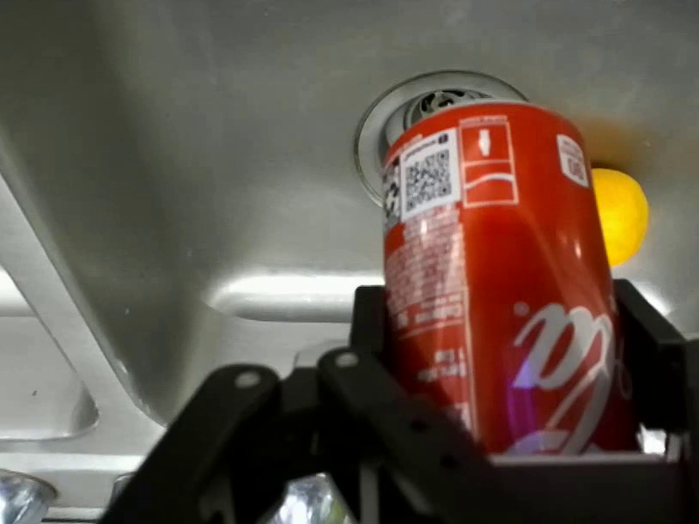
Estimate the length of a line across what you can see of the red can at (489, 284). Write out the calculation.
True size ≈ 5.1 cm
Edge pixels: (387, 301), (609, 266)
Size in the image = √((609 − 387)² + (301 − 266)²) = 225 px
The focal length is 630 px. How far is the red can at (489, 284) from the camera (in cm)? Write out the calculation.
Depth = focal length × true size / size in the image = 630 × 5.1 / 225 = 14.3 cm
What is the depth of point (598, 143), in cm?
36.1
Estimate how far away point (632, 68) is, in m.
0.326
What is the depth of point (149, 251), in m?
0.365
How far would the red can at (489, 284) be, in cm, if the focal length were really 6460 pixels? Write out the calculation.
Depth = focal length × true size / size in the image = 6460 × 5.1 / 225 = 146.4 cm
